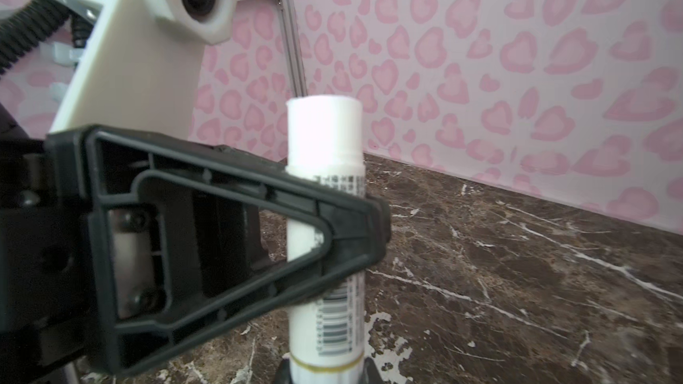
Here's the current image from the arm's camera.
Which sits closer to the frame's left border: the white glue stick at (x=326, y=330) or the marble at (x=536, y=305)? the white glue stick
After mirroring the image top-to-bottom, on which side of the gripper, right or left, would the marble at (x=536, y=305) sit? right
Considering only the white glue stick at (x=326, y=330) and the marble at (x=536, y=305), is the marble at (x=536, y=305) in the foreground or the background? the background
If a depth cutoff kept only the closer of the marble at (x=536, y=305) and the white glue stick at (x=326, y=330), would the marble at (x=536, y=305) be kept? no
